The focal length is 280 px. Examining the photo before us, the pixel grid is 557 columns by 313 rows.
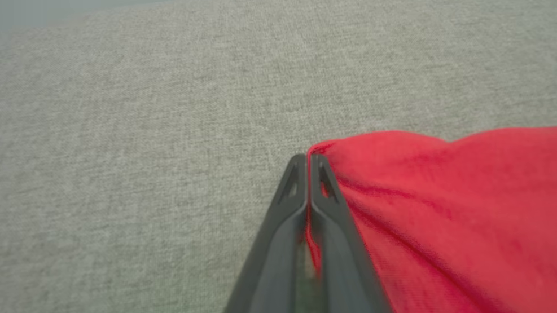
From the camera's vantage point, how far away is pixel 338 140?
0.103m

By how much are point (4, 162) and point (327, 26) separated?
0.158m

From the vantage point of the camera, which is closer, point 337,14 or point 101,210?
point 101,210

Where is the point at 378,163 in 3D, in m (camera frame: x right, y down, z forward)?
(0.036, 0.002, 0.096)

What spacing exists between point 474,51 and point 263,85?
10.3cm

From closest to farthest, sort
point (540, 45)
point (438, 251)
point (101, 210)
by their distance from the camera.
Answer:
point (438, 251), point (101, 210), point (540, 45)

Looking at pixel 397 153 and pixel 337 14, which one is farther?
pixel 337 14

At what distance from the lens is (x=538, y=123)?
100 mm

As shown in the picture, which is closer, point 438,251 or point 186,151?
point 438,251

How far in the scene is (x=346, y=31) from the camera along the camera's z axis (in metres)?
0.139

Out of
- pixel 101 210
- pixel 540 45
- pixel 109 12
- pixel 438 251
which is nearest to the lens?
pixel 438 251

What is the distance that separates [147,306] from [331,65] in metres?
0.116

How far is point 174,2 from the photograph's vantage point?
17.0cm

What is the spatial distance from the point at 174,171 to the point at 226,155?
20 millimetres

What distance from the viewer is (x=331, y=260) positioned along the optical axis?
6.7 centimetres

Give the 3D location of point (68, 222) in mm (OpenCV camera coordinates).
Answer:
(-73, 23, 99)

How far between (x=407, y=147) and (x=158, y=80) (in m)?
0.112

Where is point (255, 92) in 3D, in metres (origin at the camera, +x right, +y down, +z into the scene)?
(-0.010, -0.028, 0.121)

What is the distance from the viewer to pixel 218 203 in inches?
3.80

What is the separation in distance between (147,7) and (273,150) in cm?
13.6

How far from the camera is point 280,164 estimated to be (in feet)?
0.333

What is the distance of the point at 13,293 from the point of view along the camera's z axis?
9.0 centimetres

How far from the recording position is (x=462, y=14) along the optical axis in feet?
0.460
